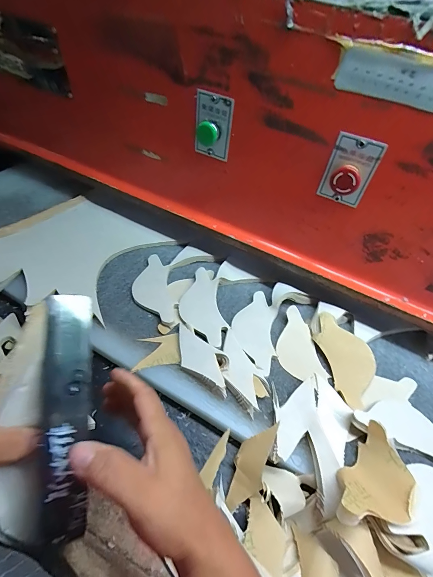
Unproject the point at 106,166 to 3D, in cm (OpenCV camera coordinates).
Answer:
(-33.5, -37.2, 89.2)

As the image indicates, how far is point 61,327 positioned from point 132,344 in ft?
0.863

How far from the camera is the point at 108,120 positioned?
63.1 cm

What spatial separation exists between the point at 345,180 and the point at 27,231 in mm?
605

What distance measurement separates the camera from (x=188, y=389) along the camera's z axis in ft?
1.484

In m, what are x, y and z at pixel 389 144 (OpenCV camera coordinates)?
(0.211, -0.176, 0.357)

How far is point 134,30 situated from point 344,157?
428 millimetres

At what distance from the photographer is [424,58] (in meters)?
0.289

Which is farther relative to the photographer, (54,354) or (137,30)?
(137,30)

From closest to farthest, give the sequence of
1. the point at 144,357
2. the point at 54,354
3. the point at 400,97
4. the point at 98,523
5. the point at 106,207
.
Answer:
the point at 54,354 < the point at 400,97 < the point at 98,523 < the point at 144,357 < the point at 106,207

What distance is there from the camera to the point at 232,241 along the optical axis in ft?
1.837

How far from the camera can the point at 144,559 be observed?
337 mm

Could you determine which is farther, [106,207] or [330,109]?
[106,207]

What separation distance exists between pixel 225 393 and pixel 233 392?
1.9cm

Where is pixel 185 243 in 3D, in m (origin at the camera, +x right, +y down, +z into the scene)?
(-0.067, -0.098, 0.641)

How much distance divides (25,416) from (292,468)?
1.110 feet

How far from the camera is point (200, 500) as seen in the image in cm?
20.2

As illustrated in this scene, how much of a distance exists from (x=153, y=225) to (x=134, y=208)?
0.052 meters

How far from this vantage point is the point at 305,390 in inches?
17.85

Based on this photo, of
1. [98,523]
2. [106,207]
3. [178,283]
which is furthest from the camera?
[106,207]

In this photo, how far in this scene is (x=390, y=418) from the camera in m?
0.442

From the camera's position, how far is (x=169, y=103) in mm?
468

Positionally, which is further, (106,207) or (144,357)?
(106,207)
